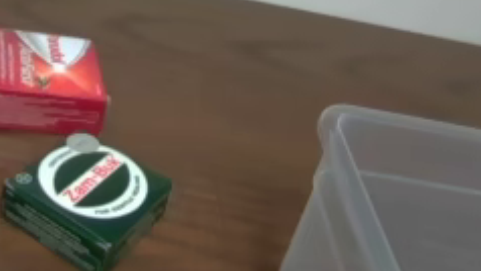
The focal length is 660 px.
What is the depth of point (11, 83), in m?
0.375
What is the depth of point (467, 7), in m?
0.654
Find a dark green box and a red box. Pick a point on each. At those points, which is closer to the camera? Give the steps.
Dark green box: at (85, 201), depth ≈ 31.9 cm
Red box: at (27, 75), depth ≈ 38.5 cm
Compare the depths: 31.9 < 38.5
Closer: dark green box
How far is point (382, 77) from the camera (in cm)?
57.0
